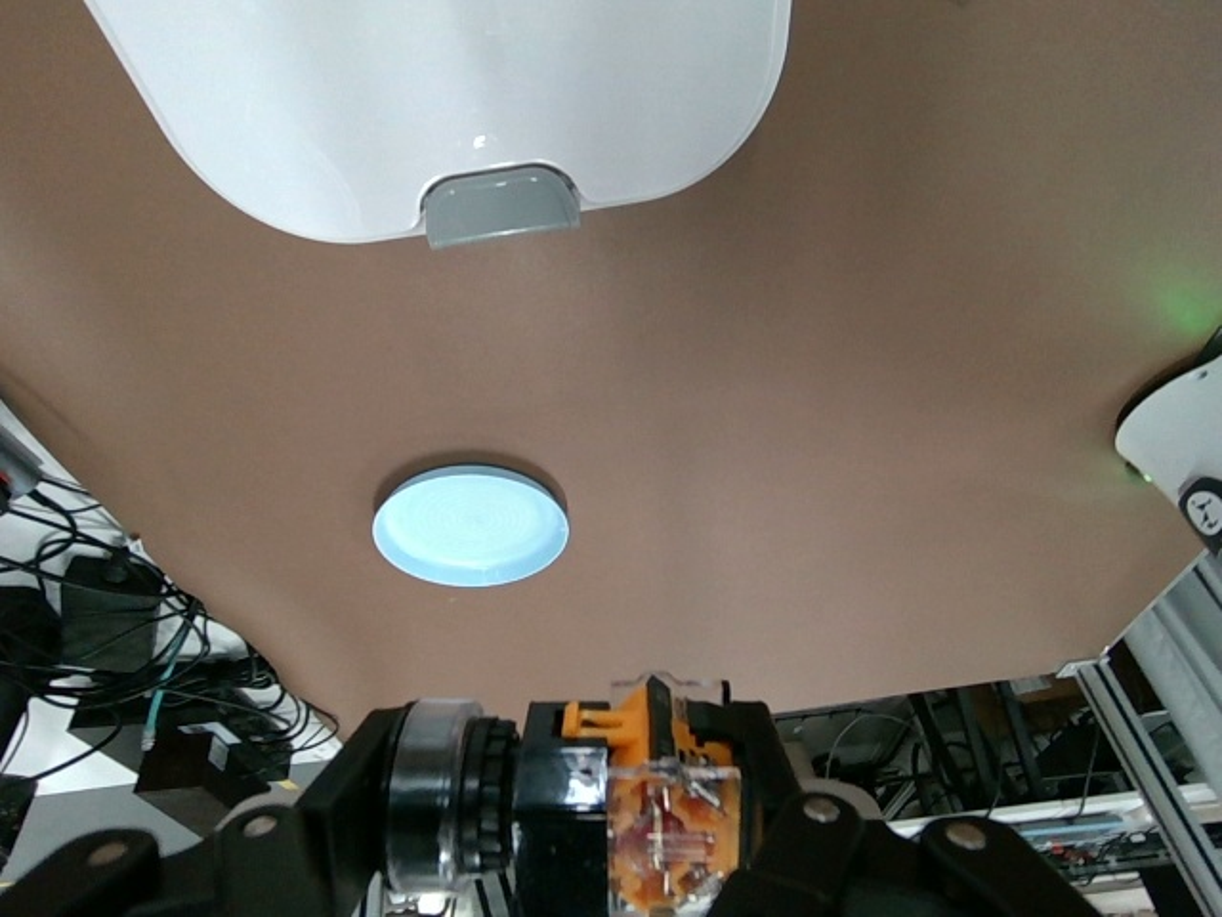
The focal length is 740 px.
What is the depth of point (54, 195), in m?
0.443
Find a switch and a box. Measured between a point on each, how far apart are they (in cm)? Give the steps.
Switch: at (659, 812), depth ≈ 13.0 cm
Box: at (442, 98), depth ≈ 27.5 cm
Gap across the image ≈ 21.1 cm
Depth gap = 27.5 − 13.0 = 14.5 cm
Straight-line distance = √(gap across the image² + depth gap²) = √(21.1² + 14.5²) = 25.6 cm
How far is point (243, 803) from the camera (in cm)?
102.9
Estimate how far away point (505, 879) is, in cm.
14.8
